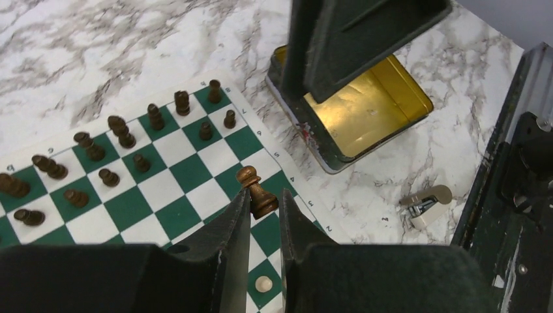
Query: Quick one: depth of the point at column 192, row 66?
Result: 0.380 m
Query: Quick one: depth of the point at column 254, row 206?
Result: 0.140 m
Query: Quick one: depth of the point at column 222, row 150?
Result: 0.345 m
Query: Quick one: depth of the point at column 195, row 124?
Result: 0.349 m
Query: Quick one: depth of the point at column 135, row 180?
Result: 0.308 m
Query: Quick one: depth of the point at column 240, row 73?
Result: 0.394 m
